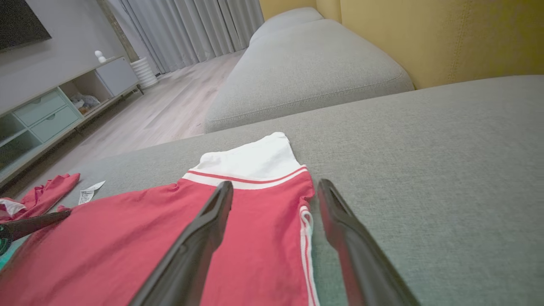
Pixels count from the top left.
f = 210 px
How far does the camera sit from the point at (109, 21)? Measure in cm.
257 centimetres
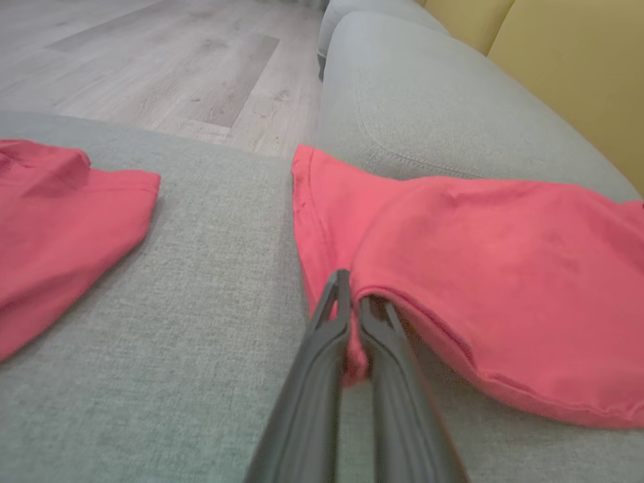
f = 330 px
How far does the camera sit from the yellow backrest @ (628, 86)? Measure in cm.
63 centimetres
